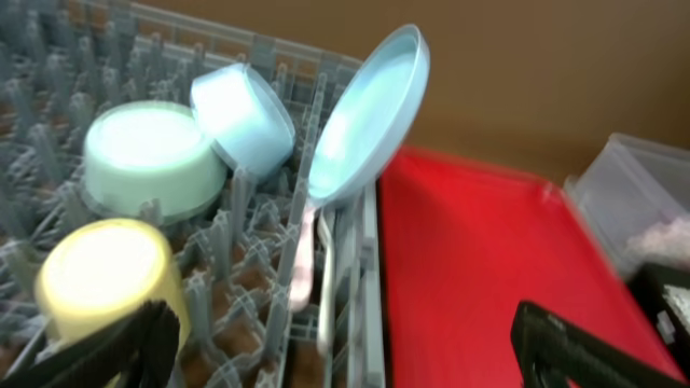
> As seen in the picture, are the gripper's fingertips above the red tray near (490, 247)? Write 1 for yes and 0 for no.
0
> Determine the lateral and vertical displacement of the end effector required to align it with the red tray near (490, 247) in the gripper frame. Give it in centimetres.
17.7 centimetres right and 17.3 centimetres down
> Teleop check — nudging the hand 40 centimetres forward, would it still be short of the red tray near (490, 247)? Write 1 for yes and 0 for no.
0
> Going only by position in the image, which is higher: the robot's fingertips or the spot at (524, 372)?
the robot's fingertips
